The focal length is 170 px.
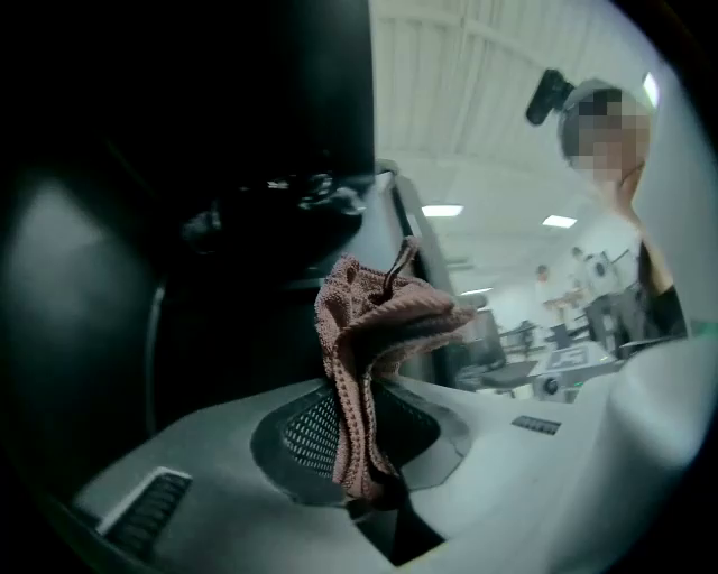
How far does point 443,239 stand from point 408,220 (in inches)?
133.50

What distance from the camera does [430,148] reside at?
1633mm

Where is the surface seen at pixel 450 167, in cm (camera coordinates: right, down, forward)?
(119.6, -154.6, 180.7)

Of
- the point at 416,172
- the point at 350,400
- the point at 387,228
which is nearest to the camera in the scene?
the point at 350,400

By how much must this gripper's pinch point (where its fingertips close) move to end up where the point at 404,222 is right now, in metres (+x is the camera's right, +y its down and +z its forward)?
(0.048, -0.131, 0.088)

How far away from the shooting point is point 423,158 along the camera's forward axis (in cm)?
174.8

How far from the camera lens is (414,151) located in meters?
1.691

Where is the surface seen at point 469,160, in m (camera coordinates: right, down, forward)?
(1.449, -1.637, 1.699)

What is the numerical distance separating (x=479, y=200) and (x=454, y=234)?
835 millimetres

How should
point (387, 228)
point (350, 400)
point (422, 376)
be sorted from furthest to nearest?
1. point (387, 228)
2. point (422, 376)
3. point (350, 400)

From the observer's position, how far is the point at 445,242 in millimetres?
3153

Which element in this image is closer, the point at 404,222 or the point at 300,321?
the point at 300,321

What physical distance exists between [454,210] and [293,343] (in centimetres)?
252.5

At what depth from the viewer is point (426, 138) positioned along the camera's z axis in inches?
60.11

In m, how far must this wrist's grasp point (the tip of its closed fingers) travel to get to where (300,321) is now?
0.069

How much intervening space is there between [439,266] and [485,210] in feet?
10.922

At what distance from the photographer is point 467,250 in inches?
131.70

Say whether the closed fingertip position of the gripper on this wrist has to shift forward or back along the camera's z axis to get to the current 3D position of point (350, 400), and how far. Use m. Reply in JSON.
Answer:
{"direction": "back", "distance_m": 0.023}

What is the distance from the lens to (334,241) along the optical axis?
0.535 ft

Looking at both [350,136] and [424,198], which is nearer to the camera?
[350,136]

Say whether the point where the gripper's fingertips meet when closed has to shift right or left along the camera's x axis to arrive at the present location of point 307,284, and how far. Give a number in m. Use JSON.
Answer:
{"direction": "left", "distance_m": 0.054}

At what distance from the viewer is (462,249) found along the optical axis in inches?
130.94

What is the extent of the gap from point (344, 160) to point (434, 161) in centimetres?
235.3

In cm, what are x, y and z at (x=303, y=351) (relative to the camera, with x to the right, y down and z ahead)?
(-4.6, 5.5, 13.1)

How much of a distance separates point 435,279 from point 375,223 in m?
0.089

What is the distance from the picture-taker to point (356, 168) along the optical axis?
178 millimetres

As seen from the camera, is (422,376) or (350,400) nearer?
(350,400)
